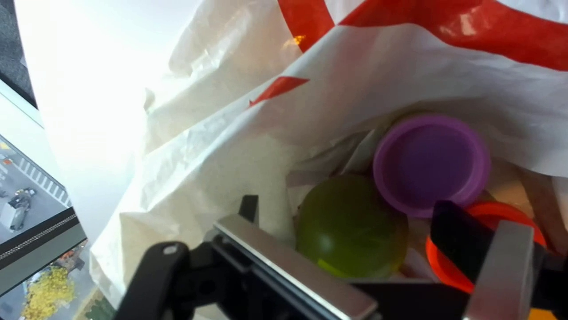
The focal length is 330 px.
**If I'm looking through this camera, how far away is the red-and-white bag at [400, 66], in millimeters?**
149 millimeters

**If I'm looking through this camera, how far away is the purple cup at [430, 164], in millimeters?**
153 millimeters

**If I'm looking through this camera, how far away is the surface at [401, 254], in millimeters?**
168 millimeters

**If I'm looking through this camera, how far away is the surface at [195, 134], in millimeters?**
150 millimeters

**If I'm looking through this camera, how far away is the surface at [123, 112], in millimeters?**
246 millimeters

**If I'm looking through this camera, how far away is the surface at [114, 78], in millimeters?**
238 millimeters

